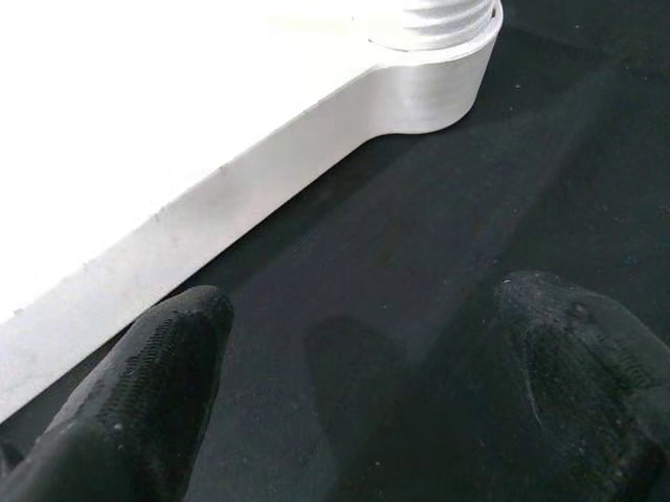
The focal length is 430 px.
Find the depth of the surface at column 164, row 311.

~8.0 centimeters

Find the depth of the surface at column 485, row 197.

~16.9 centimeters

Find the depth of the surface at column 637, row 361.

~6.5 centimeters

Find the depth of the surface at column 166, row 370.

~6.7 centimeters

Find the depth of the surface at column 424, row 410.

~12.6 centimeters

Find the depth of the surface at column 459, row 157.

~18.2 centimeters

